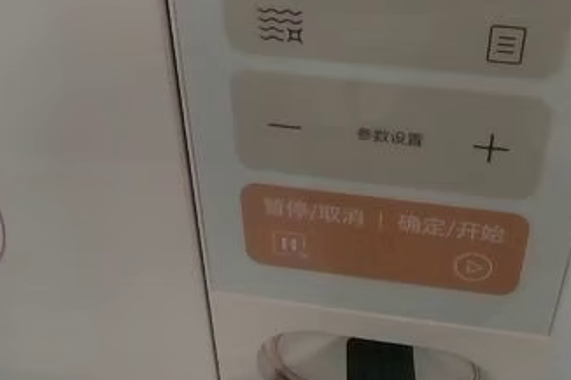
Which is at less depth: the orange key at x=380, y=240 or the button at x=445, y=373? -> Going with the orange key.
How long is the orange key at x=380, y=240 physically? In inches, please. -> Approximately 2.3 inches.
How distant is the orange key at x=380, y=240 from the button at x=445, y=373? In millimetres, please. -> Best guess: 45 millimetres.
